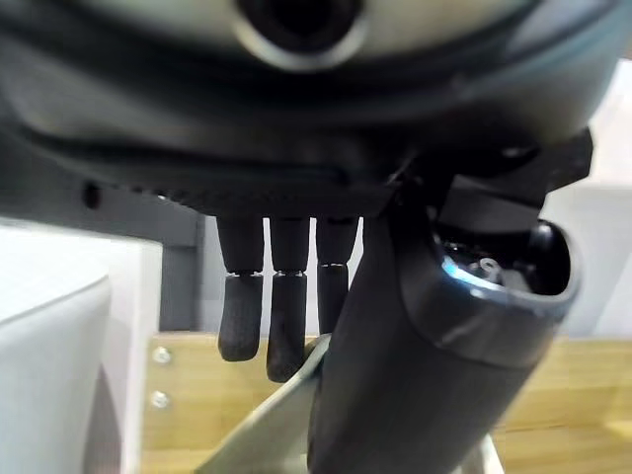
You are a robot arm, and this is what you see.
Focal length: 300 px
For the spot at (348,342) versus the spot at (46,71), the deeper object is the spot at (348,342).
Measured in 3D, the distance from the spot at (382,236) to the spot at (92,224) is 10.8 cm.
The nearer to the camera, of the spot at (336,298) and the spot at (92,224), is the spot at (92,224).
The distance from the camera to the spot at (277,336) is 14.2 cm.
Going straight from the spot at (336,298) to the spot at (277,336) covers 3.3 cm.
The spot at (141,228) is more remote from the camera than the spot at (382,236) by 8.9 cm.
